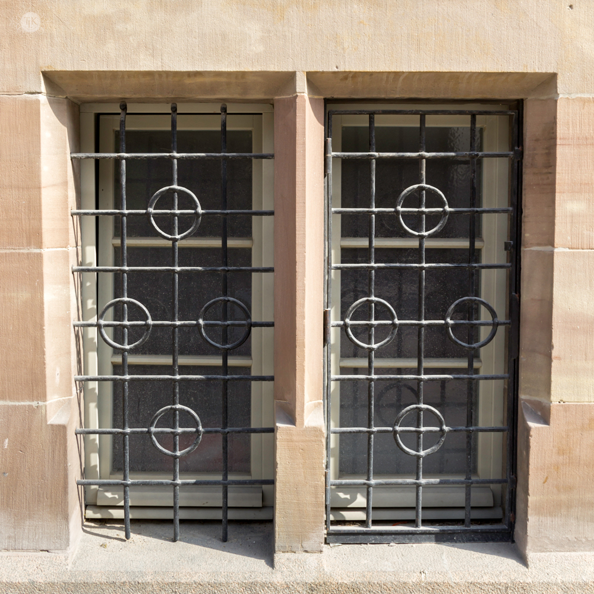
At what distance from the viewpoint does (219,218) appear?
9.46 feet

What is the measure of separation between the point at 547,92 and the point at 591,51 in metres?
0.24

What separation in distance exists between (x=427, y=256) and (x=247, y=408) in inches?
48.6

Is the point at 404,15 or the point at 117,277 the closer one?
the point at 404,15

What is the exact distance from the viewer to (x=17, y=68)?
8.02 feet

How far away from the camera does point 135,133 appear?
2.88 meters

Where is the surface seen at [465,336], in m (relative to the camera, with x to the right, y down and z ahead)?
(0.88, 0.21, 2.89)

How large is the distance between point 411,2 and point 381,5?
0.13m

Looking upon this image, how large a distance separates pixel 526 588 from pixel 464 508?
1.53 feet

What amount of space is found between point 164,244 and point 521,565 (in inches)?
91.2

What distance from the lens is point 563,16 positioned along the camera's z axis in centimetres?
243

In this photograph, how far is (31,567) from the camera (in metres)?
2.52

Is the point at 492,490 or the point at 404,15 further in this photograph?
the point at 492,490

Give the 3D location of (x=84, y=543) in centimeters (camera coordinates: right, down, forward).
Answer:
(-103, 120, 269)

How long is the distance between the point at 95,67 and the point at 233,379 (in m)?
1.55

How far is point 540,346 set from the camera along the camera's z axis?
2.58 metres

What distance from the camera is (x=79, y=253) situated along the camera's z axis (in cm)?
276

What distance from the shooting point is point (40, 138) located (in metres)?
2.47

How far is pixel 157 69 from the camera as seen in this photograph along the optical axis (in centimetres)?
244

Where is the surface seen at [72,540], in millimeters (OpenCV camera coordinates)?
(-1058, 1151, 2615)
